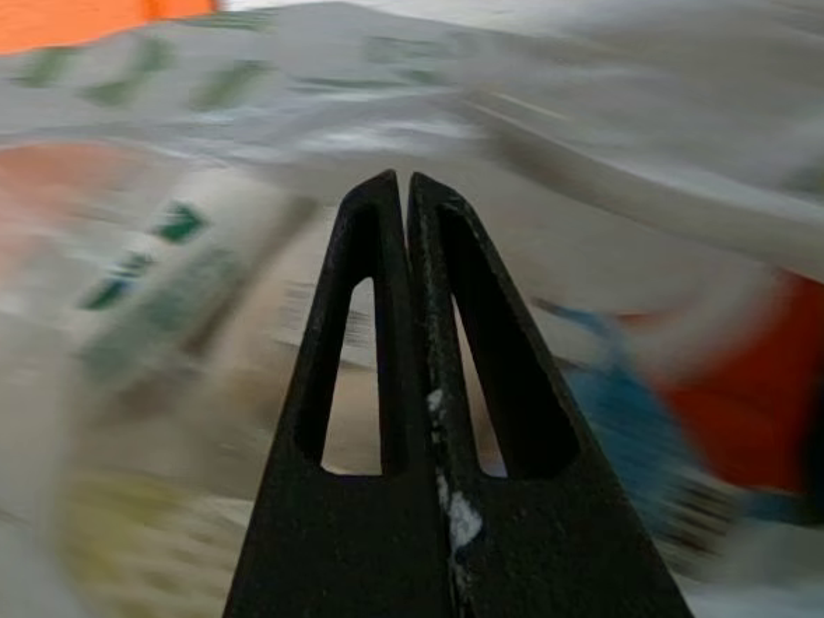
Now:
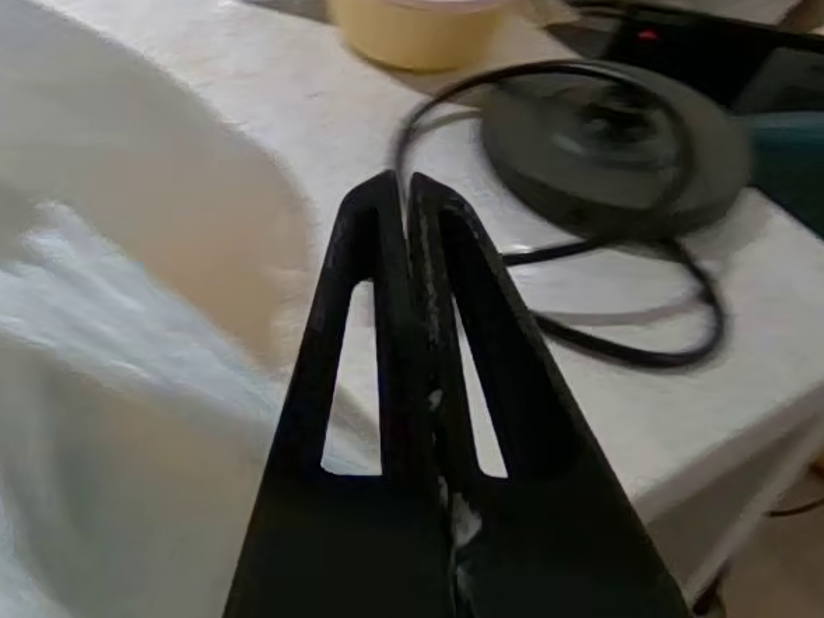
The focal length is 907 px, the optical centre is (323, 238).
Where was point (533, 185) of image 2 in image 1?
out of view
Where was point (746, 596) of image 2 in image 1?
out of view
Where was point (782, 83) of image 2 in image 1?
out of view
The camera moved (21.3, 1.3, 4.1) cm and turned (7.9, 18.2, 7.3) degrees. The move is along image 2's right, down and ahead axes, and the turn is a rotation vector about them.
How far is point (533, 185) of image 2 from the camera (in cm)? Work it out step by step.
Match in image 1: out of view, so can't triangulate
Depth by eye: about 45.9 cm
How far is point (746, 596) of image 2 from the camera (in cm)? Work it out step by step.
Match in image 1: out of view, so can't triangulate
Depth by eye: about 133.4 cm
